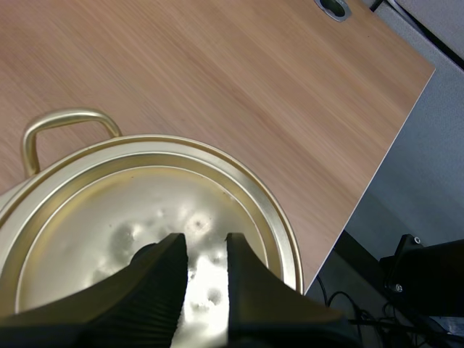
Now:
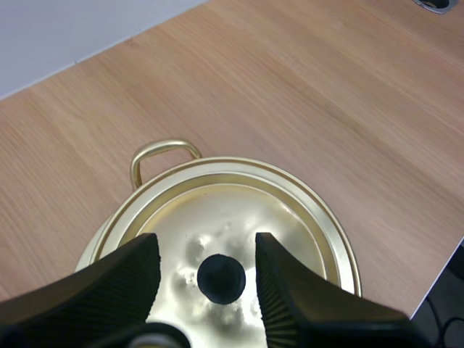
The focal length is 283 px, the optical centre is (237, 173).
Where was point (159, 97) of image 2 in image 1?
[35, 57]
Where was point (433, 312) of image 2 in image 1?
[322, 289]
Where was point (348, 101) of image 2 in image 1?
[255, 89]
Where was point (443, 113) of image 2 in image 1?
[337, 109]
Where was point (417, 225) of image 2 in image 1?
[312, 211]
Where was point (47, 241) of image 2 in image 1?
out of view
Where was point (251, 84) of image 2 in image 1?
[155, 58]
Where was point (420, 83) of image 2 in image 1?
[320, 79]
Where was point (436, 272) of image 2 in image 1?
[324, 254]
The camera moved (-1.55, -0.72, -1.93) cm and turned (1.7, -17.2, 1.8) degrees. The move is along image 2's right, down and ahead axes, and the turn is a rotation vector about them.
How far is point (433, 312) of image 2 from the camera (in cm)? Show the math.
Match in image 1: (322, 289)
Lens distortion: small
Corrected for the turn = (322, 289) rotated by (-1.7, 17.2, -1.8) degrees = (434, 314)
Disparity in y = 314 - 312 = 2 px, too small to triangulate
Depth by eye ~ 87.6 cm
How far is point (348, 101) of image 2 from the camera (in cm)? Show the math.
Match in image 1: (255, 89)
Lens distortion: small
Corrected for the turn = (255, 89) rotated by (-1.7, 17.2, -1.8) degrees = (341, 91)
Disparity in y = 91 - 101 = -10 px
Pixels from centre = 91 - 173 = -82 px
Depth = (focal length * move down - pixels from centre * move ahead) / disparity = (283 * (-0.72) - (-82) * (-1.93)) / (-10) = (-203.76 - 158.26) / (-10) = -362.02 / (-10) = 36.2 cm
